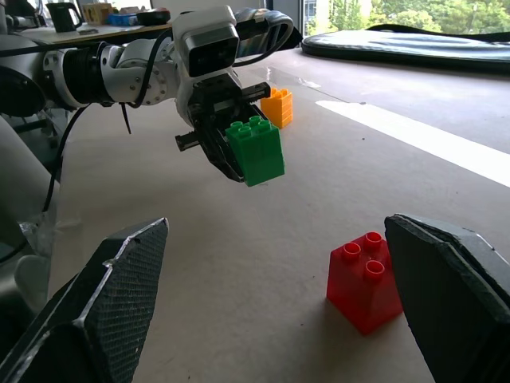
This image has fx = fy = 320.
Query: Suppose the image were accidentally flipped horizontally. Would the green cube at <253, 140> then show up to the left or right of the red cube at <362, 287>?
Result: right
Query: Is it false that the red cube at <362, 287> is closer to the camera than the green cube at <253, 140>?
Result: no
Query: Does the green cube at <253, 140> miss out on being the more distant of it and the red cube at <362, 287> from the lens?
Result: no
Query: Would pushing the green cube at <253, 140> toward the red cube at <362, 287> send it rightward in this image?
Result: yes
